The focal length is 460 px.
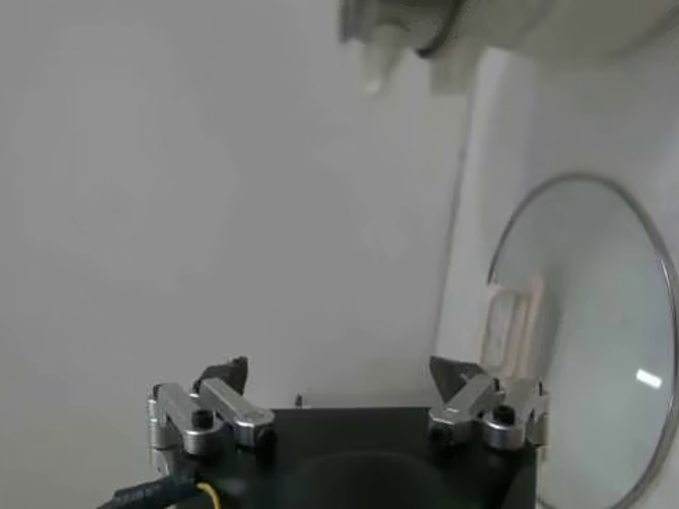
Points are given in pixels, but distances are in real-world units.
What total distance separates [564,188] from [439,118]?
0.987ft

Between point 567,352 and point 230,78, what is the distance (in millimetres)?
547

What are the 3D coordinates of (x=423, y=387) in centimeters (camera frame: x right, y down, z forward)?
(13.9, 22.3, 76.3)

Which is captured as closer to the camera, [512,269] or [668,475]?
[668,475]

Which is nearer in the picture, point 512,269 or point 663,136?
point 663,136

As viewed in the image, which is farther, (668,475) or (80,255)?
(80,255)

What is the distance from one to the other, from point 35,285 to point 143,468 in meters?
0.358

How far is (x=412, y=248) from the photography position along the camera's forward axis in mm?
716

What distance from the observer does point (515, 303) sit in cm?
41.6

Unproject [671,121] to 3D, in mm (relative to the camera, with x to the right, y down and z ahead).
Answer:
(218, -88, 310)

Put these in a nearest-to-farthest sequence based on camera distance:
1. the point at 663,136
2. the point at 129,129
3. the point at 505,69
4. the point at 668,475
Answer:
the point at 668,475 → the point at 663,136 → the point at 505,69 → the point at 129,129

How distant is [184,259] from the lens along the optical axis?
69.4cm

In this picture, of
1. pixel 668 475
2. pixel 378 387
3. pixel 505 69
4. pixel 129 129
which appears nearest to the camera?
pixel 668 475

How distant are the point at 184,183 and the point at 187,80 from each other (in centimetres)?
14.6

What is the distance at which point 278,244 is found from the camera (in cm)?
69.9

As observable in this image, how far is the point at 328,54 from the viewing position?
0.649m

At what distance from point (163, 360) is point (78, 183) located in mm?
306

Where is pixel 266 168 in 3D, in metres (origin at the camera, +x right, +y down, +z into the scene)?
(-0.111, -0.128, 0.675)

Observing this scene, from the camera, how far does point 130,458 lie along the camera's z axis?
0.757 m

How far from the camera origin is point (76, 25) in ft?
2.037

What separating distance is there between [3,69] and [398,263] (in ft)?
2.122

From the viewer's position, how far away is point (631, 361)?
0.319m

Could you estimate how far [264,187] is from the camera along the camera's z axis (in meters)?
0.680
